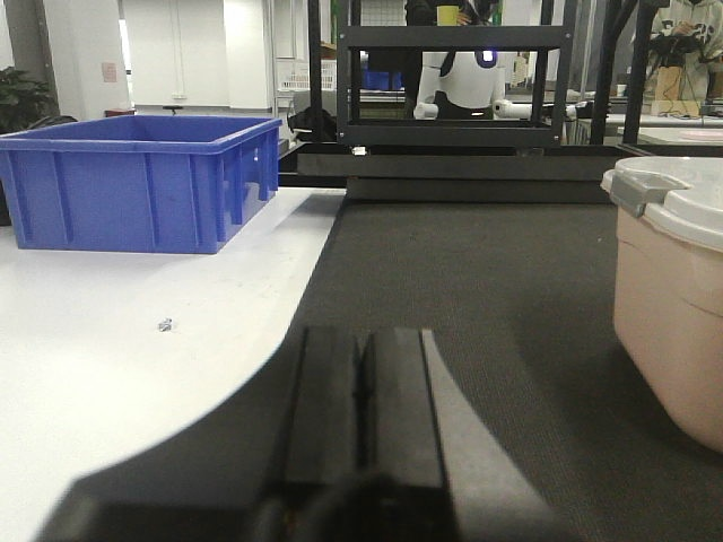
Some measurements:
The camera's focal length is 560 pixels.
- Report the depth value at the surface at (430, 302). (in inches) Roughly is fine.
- Depth: 24 inches.
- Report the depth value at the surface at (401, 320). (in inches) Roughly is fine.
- Depth: 22 inches.
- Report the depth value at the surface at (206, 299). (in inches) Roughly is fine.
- Depth: 25 inches.
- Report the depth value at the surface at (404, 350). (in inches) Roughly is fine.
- Depth: 4 inches.
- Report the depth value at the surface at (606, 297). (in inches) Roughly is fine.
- Depth: 24 inches.
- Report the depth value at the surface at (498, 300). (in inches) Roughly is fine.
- Depth: 23 inches.
